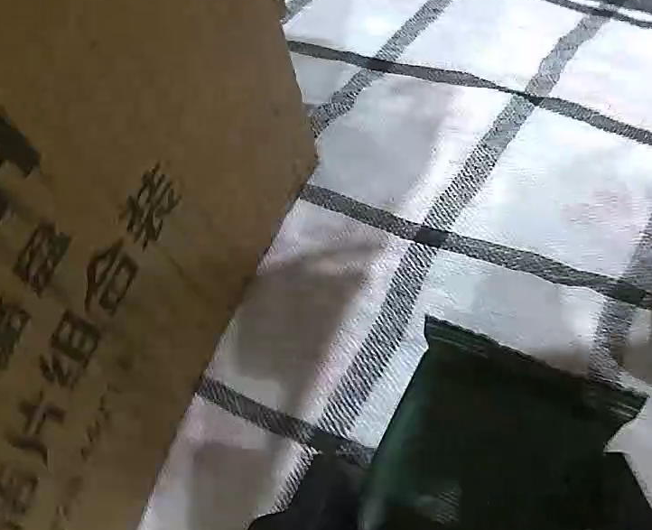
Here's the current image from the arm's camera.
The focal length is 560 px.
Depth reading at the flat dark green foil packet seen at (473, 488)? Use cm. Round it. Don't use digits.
Twelve centimetres
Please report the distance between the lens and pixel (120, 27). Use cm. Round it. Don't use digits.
Eight centimetres
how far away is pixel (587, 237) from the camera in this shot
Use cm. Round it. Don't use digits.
Fifteen centimetres
